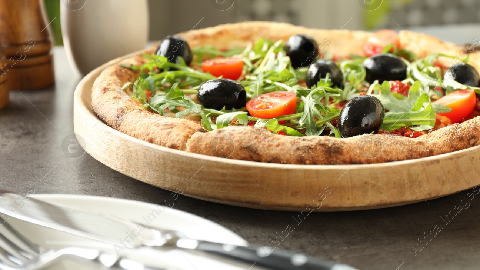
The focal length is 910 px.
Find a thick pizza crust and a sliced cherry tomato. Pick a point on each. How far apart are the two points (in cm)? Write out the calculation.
Thick pizza crust: pixel (312, 146), depth ≈ 50.7 cm
Sliced cherry tomato: pixel (272, 105), depth ≈ 57.6 cm
Offset in the image plane ≈ 3.1 cm
Depth offset = 57.6 - 50.7 = 6.9 cm
Total distance = √(offset in the image plane² + depth offset²) = √(3.1² + 6.9²) = 7.6 cm
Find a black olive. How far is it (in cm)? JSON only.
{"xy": [222, 94], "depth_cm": 58.5}
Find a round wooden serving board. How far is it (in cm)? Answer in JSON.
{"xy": [302, 177], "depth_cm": 48.8}
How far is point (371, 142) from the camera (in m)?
0.508
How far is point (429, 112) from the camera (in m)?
0.559
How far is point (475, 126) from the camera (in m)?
0.528
